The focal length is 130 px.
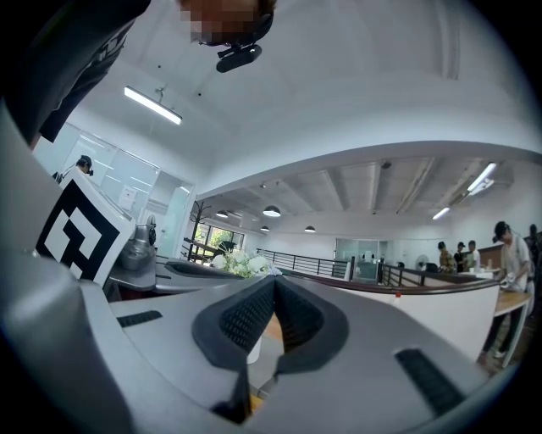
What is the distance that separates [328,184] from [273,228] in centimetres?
415.6

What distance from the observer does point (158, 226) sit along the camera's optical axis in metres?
3.854

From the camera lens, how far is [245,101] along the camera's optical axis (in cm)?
199.0

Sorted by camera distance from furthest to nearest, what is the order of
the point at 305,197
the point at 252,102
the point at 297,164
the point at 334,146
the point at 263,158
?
the point at 305,197 > the point at 252,102 > the point at 263,158 > the point at 297,164 > the point at 334,146

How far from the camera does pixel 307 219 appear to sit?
6713 mm

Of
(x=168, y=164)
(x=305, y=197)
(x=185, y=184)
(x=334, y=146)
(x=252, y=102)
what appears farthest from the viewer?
(x=305, y=197)

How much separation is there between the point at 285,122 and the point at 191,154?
8.543 feet

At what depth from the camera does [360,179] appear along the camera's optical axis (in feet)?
11.637

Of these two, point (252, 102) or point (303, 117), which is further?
point (252, 102)

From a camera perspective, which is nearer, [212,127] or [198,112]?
[198,112]

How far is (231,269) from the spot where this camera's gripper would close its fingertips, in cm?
23.1

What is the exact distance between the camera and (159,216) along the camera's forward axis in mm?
3886

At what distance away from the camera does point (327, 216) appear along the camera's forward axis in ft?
20.532

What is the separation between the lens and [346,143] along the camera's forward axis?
1.048 m

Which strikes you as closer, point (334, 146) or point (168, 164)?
point (334, 146)

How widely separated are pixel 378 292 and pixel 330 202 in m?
5.315

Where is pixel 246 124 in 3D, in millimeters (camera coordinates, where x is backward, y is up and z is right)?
(-2498, 2014, -568)

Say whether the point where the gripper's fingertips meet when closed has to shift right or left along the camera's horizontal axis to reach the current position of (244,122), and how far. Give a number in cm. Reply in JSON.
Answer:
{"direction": "left", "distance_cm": 61.9}

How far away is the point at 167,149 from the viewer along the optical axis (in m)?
2.418

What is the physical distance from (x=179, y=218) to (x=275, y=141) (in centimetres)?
279.0

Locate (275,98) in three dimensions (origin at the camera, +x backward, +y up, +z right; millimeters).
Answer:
(-1884, 2123, 64)

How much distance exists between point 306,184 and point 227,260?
15.001ft

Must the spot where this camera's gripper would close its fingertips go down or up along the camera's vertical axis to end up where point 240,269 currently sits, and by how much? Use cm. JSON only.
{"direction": "down", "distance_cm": 8.4}

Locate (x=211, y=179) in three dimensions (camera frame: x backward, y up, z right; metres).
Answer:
(-2.800, 0.819, -1.439)

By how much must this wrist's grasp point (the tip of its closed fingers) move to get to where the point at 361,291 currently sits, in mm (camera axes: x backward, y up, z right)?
(-527, -431, 565)

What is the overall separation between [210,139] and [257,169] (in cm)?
226.7

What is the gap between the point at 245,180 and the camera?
1.990m
